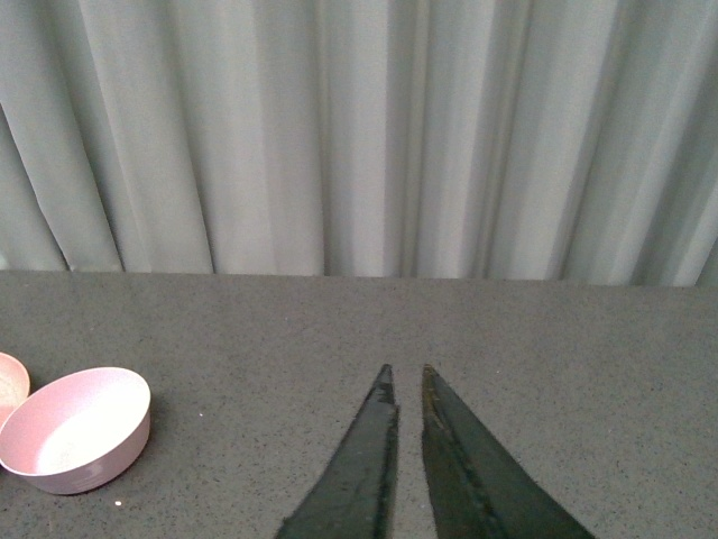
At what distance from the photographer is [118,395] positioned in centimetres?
45.1

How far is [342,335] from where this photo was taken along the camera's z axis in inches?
22.63

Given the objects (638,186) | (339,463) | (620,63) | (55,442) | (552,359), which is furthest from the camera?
(638,186)

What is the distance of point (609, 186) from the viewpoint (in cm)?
65.7

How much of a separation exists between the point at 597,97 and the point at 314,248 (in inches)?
17.12

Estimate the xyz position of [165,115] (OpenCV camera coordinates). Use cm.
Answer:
(-24.9, -20.5, 56.9)

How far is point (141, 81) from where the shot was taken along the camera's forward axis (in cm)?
54.2

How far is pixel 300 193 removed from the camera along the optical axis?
0.637 m

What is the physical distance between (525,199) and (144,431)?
22.56 inches

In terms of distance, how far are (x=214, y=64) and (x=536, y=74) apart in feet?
1.364

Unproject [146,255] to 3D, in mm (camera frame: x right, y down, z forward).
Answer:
(-331, -30, 690)

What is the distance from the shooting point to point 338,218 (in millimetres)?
686

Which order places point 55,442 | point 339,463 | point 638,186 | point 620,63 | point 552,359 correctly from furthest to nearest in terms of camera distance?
point 638,186 → point 620,63 → point 552,359 → point 55,442 → point 339,463

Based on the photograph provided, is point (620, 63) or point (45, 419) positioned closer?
point (45, 419)

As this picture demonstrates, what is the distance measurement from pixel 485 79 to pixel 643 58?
210 mm

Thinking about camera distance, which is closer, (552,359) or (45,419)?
(45,419)

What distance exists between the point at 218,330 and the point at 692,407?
0.555 metres

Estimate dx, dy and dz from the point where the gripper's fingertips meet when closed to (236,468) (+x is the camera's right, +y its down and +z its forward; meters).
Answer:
(-0.121, 0.155, 0.307)

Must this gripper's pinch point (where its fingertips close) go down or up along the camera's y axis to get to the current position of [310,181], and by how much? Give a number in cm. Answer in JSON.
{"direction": "up", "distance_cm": 15.5}

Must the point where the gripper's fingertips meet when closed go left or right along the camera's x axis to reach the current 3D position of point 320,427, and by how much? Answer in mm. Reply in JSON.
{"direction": "left", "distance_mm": 47}

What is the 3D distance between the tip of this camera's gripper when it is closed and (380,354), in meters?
0.448

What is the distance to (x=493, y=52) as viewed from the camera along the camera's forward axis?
0.537 m

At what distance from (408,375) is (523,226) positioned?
0.322 meters

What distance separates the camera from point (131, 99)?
0.549 meters

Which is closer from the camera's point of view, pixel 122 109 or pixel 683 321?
pixel 122 109

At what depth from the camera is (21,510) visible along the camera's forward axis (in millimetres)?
376

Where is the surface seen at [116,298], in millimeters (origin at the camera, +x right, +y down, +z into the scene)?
(-354, 34, 646)
